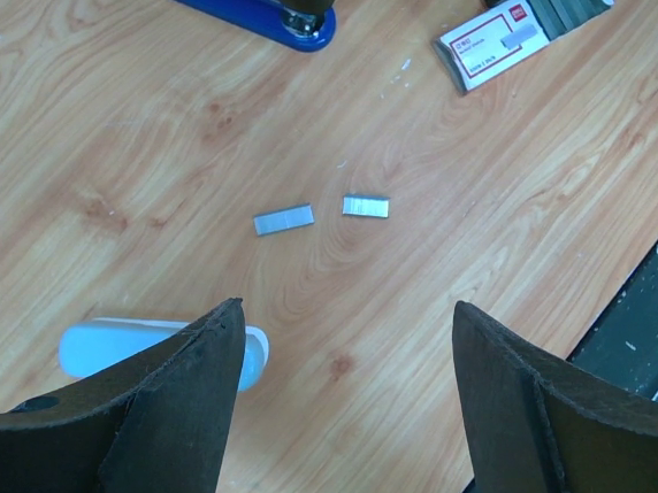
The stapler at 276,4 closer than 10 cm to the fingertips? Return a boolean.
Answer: False
